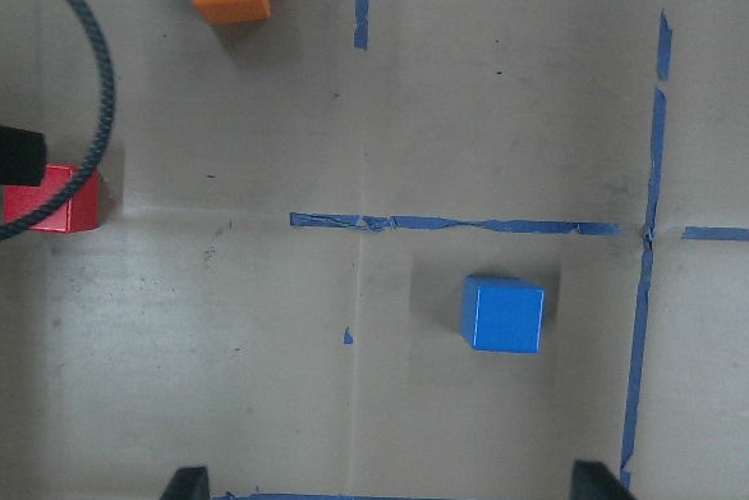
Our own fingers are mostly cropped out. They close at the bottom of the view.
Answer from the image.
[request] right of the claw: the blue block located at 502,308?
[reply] yes
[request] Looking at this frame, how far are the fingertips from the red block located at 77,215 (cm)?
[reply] The red block located at 77,215 sits 37 centimeters from the gripper's fingertips.
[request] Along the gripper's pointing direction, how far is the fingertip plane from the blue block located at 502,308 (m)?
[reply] Along where the gripper points, the separation between its tips and the blue block located at 502,308 is 0.28 meters.
